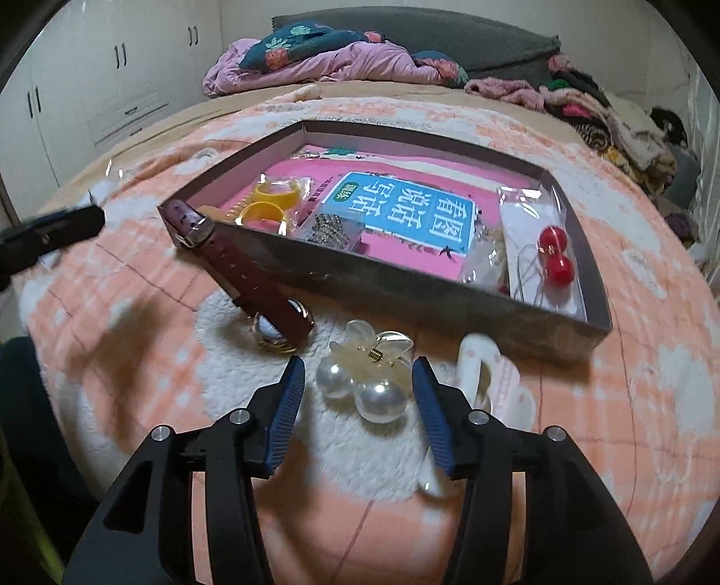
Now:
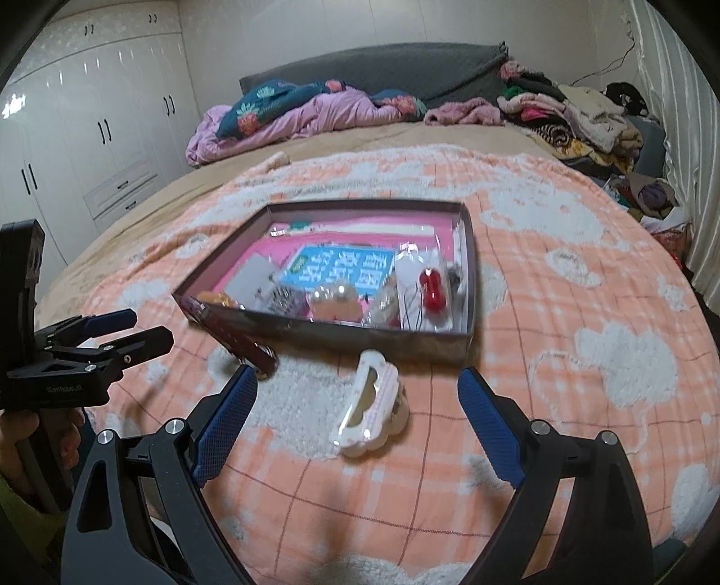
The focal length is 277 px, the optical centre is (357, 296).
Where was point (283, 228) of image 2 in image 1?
[319, 152]
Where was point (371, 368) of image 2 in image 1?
[483, 363]
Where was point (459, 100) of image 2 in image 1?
[503, 78]
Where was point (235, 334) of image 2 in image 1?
[252, 274]
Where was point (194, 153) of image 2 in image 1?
[212, 82]
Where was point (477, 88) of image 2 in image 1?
[522, 72]
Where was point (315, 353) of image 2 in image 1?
[378, 322]
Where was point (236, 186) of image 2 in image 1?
[258, 110]
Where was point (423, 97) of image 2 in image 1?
[465, 67]
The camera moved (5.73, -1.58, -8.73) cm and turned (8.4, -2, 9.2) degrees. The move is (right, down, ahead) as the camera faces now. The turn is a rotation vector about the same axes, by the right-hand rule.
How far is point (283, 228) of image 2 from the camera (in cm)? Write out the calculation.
Match in image 1: (319, 152)
Lens distortion: too large to triangulate
Estimated depth ≈ 41.8 cm
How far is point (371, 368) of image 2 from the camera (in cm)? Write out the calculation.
Match in image 1: (483, 363)
Lens distortion: too large to triangulate
Estimated depth ≈ 19.3 cm
